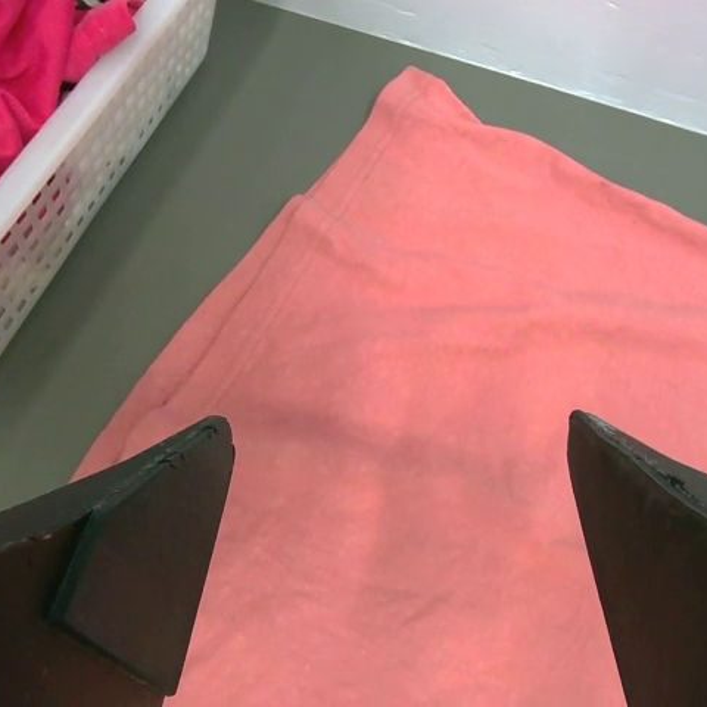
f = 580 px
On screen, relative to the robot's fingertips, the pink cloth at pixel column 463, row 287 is higher.
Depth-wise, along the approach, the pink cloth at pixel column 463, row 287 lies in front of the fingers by 162 mm.
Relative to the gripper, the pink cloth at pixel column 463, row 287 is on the right.
